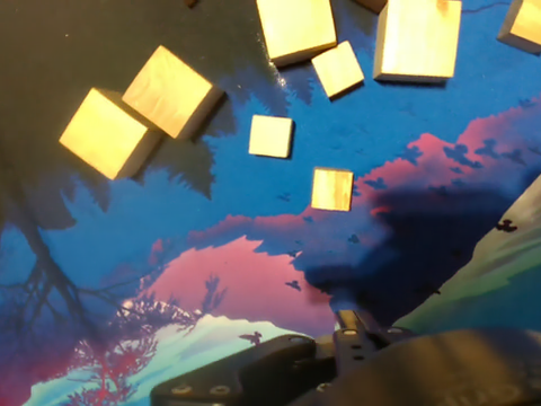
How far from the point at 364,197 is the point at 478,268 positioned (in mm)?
109

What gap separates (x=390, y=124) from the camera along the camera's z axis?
0.406 m

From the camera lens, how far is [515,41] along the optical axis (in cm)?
37.3

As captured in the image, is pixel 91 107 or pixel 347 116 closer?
pixel 91 107

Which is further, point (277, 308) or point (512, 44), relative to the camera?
point (277, 308)

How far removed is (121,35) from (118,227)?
159 mm

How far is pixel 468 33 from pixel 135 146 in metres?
0.265

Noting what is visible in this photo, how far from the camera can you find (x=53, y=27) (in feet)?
1.372

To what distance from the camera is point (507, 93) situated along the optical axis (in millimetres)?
394

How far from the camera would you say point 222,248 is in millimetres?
434

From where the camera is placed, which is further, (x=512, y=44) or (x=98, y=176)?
(x=98, y=176)

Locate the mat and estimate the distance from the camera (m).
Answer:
(70, 281), 0.451 m

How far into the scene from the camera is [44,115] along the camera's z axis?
43.0 centimetres

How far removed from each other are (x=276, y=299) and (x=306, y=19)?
22.6 cm

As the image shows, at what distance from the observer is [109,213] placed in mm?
438

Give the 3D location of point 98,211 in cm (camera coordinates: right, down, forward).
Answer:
(-14.8, 0.7, 43.9)

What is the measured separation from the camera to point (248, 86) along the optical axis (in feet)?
1.349

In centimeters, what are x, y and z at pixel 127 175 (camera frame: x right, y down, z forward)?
(-11.4, -2.2, 40.8)
